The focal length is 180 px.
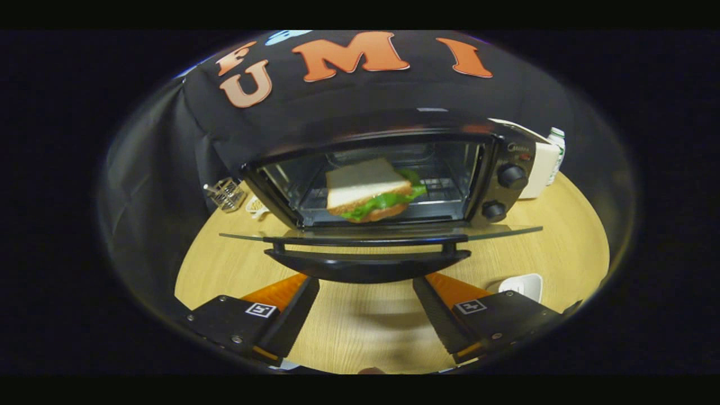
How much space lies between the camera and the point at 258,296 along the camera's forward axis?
0.301ft

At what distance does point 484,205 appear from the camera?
0.679 feet

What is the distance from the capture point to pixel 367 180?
25.7 centimetres

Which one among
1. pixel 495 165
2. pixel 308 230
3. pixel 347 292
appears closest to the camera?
pixel 495 165

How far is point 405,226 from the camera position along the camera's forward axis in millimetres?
276

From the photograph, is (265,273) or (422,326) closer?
(422,326)

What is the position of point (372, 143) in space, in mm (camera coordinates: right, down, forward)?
(8, -76, 174)

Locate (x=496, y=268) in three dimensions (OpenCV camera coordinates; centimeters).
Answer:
(19.1, 9.8, 20.5)

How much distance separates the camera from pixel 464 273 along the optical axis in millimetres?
219

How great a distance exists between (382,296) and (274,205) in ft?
0.746

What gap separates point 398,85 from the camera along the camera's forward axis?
1.464 ft

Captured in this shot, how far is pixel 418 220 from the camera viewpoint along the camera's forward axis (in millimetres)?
274

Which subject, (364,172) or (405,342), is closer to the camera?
(405,342)

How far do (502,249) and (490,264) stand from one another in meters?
0.037

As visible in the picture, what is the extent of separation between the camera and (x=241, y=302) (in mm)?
73

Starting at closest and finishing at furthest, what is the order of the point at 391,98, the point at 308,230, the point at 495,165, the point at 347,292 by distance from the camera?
the point at 495,165 → the point at 347,292 → the point at 308,230 → the point at 391,98

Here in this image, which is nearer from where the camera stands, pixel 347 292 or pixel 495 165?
pixel 495 165

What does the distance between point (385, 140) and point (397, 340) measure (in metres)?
0.262

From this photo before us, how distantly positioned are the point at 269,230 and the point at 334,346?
32.8 cm

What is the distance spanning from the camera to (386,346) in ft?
0.542

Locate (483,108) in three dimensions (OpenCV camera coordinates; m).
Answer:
(0.400, -0.393, 0.430)

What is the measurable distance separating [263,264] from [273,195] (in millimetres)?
169

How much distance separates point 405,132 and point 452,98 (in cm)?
48.9
